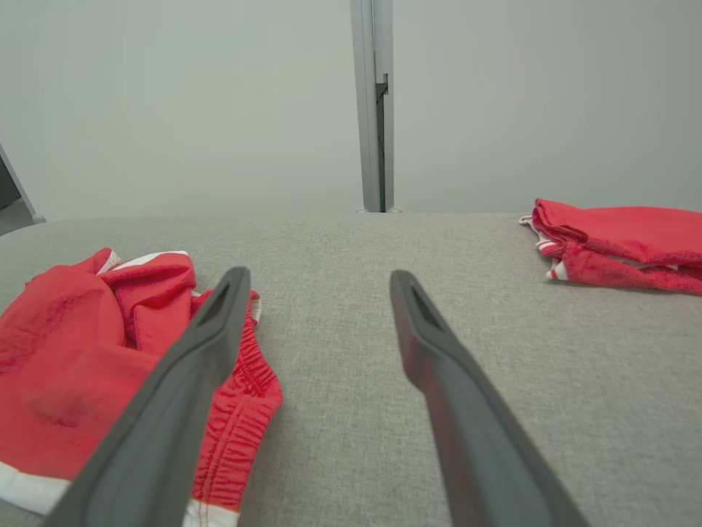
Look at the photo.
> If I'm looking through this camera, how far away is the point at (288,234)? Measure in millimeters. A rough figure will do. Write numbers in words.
Four hundred sixteen millimetres
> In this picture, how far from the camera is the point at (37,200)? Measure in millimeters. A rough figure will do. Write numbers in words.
Nine hundred forty-four millimetres
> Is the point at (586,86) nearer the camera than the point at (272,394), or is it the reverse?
The point at (272,394)
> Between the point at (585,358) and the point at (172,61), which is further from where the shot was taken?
The point at (172,61)
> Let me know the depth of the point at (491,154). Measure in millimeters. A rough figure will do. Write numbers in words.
Six hundred seventy-nine millimetres
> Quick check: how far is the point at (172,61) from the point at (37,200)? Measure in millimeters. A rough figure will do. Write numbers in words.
Six hundred forty-eight millimetres
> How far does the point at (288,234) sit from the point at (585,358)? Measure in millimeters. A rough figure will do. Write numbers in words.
Three hundred two millimetres
